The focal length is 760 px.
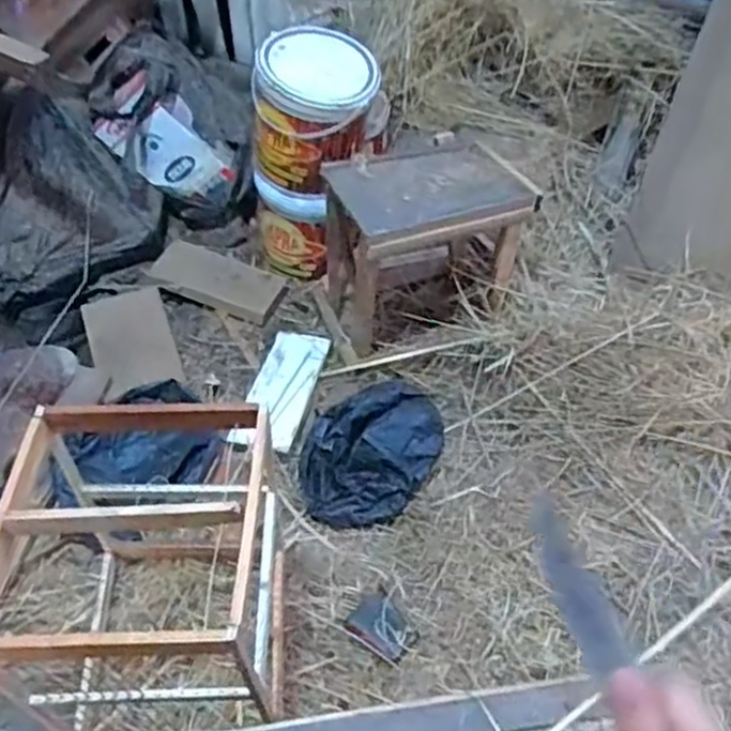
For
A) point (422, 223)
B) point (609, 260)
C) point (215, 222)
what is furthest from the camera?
point (215, 222)

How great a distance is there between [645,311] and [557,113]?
638mm

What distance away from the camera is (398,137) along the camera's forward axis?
1.522 m

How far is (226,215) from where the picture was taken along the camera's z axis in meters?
1.406

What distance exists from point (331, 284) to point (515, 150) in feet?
1.530

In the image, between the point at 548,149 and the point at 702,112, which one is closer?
the point at 702,112

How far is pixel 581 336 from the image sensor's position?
3.666 feet

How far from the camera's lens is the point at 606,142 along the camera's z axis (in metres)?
1.477

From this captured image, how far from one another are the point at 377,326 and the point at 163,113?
0.528 m

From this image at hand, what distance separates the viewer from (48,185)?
1286 millimetres

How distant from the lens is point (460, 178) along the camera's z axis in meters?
1.118

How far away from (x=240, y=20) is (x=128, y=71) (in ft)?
0.984

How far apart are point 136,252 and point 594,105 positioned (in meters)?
0.947

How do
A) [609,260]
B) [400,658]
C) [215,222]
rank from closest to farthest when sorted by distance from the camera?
1. [400,658]
2. [609,260]
3. [215,222]

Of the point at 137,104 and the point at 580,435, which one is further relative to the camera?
the point at 137,104

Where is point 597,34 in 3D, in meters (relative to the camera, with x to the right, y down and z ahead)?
(0.473, -0.673, 1.555)

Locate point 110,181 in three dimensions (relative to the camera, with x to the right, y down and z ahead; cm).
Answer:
(-44.0, -31.8, 131.7)

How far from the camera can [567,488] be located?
3.478ft

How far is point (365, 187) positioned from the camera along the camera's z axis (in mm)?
1054

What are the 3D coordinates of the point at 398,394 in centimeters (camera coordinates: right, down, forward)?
(4.7, 4.1, 108.1)

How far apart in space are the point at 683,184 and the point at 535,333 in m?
0.309

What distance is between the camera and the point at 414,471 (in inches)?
40.90

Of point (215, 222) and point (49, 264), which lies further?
point (215, 222)
